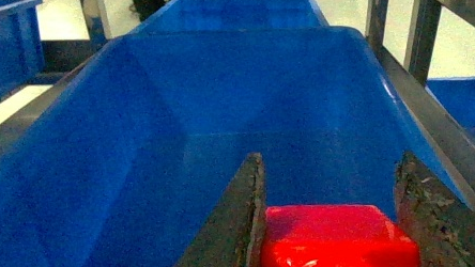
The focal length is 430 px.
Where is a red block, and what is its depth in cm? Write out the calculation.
Position in the image: (339, 263)
Edges: (261, 261), (419, 261)
Span in pixels = 419 − 261 = 158 px
True span ≈ 2.9 cm
Distance = focal length × true span / span in pixels = 430 × 2.9 / 158 = 7.9 cm
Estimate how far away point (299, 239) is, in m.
0.08
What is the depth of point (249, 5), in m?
1.01
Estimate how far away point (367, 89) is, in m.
0.49
